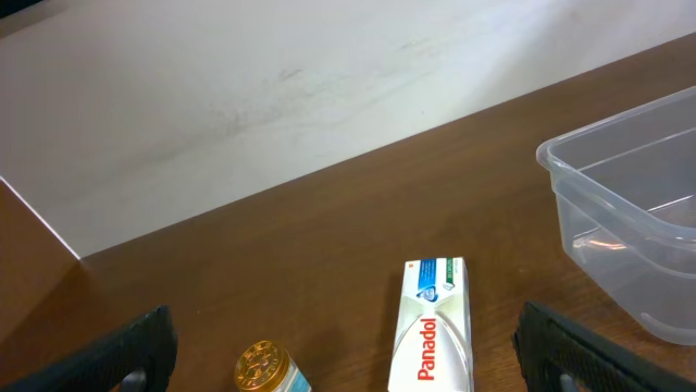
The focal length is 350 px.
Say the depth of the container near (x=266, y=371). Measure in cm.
about 22.9 cm

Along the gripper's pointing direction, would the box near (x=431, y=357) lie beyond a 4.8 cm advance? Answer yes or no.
yes

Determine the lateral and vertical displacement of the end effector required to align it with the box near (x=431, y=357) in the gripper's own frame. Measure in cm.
right 5.6 cm, down 12.7 cm

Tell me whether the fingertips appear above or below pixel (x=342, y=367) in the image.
above

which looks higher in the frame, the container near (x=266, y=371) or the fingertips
the fingertips

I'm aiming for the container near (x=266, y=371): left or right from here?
left

